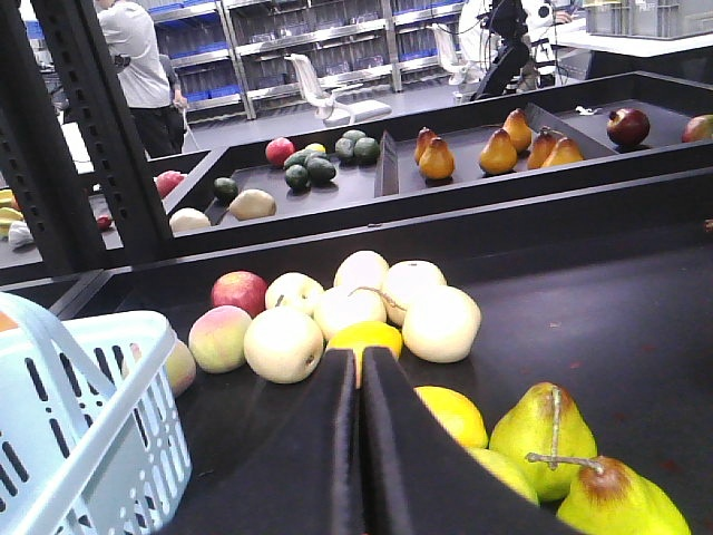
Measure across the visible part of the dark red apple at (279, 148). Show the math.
True size ~ 7.8 cm
Opposite edges: (269, 161), (287, 140)
Size in the image = sqrt((287 - 269)**2 + (161 - 140)**2) = 28 px
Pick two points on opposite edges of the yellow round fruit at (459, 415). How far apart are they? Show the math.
True size ~ 6.2 cm
Opposite edges: (432, 386), (486, 445)
Size in the image = sqrt((486 - 432)**2 + (445 - 386)**2) = 80 px
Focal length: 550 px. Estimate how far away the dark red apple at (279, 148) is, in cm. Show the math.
Depth = focal length * true size / size in the image = 550 * 7.8 / 28 = 153.2 cm
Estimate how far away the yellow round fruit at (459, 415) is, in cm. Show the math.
Depth = focal length * true size / size in the image = 550 * 6.2 / 80 = 42.6 cm
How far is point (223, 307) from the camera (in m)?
0.67
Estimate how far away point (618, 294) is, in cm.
65.0
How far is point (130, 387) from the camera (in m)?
0.38
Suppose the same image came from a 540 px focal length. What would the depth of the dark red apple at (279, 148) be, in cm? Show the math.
Depth = focal length * true size / size in the image = 540 * 7.8 / 28 = 150.4 cm
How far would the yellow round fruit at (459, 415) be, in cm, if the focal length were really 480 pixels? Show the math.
Depth = focal length * true size / size in the image = 480 * 6.2 / 80 = 37.2 cm
